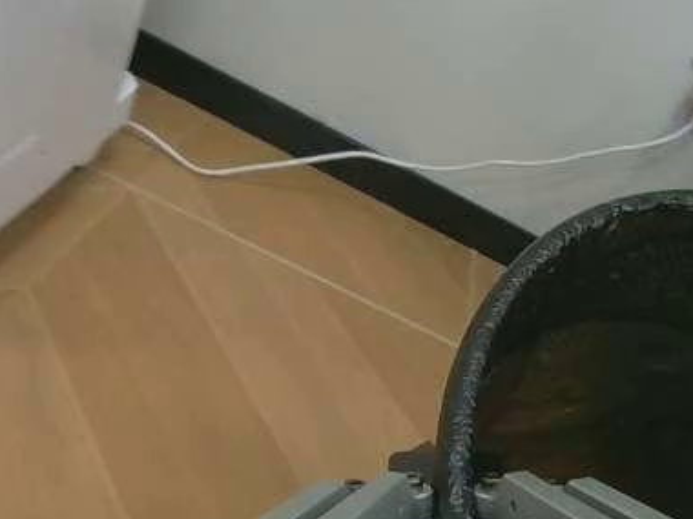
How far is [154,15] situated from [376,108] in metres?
0.30

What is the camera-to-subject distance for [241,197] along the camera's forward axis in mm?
850

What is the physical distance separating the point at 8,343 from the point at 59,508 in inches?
5.97

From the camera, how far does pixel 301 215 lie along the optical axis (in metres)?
0.87

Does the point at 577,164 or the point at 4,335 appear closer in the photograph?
the point at 4,335

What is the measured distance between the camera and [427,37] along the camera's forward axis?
2.848 feet

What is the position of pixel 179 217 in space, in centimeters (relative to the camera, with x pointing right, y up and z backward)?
(-17.4, 4.3, -77.4)

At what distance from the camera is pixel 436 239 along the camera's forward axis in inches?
38.10

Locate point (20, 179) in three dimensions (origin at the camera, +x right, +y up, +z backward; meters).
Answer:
(-0.251, 0.061, -0.580)

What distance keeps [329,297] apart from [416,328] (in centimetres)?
10.5

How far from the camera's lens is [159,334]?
630mm

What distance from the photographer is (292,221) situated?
858 mm

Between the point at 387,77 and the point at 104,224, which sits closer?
the point at 104,224

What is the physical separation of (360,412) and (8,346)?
0.29 meters

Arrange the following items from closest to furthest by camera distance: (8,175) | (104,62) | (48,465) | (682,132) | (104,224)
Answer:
1. (48,465)
2. (8,175)
3. (104,62)
4. (104,224)
5. (682,132)

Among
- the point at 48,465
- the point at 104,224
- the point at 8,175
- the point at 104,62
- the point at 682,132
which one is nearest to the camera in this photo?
the point at 48,465

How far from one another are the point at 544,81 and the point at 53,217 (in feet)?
1.86

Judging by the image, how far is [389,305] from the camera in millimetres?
806

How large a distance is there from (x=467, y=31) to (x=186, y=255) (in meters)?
0.42

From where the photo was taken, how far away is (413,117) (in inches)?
36.22

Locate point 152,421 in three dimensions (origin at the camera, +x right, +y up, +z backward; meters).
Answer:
(-0.148, -0.125, -0.556)

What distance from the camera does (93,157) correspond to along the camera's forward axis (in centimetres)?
79.6
